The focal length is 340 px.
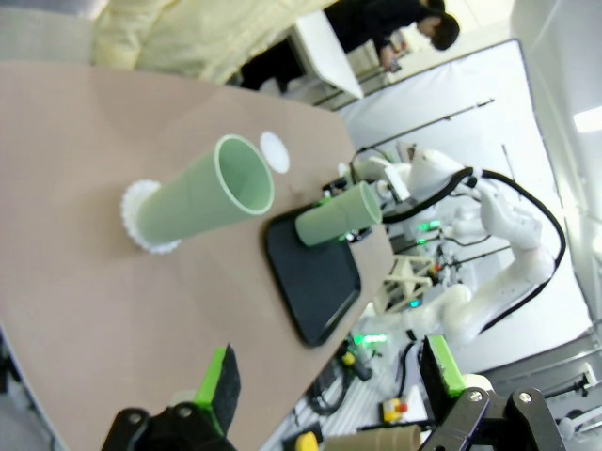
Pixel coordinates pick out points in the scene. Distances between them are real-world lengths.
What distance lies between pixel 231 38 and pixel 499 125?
116.47 inches

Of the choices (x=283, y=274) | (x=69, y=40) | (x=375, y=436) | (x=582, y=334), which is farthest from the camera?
(x=582, y=334)

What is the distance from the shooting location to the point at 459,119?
283.1 cm

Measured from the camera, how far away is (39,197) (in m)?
0.285

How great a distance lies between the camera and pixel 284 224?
2.216 ft

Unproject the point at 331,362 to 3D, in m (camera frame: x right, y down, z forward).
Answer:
(0.088, 0.378, 0.937)

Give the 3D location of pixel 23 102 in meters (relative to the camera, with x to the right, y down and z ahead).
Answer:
(-0.320, -0.148, 0.280)

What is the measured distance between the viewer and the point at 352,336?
1.073 m

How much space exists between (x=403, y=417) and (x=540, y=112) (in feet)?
12.532

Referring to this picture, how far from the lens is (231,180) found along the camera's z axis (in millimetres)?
392

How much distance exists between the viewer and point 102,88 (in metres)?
0.388

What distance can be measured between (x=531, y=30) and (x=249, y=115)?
378.6 cm

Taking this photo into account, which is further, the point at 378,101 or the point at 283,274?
the point at 378,101

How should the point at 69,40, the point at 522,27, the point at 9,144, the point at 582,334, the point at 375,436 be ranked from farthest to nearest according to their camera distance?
1. the point at 522,27
2. the point at 582,334
3. the point at 69,40
4. the point at 375,436
5. the point at 9,144

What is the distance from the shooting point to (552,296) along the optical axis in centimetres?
275.0

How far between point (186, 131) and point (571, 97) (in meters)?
3.764

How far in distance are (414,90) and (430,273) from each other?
1691 mm

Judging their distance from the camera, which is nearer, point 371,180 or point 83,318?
point 83,318

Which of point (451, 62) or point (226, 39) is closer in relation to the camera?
point (226, 39)

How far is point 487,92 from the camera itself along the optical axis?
268.4 cm

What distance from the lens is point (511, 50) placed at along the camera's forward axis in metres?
2.433

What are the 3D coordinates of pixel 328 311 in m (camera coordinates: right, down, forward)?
(0.060, 0.173, 0.722)

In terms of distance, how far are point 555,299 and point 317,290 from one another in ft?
10.769
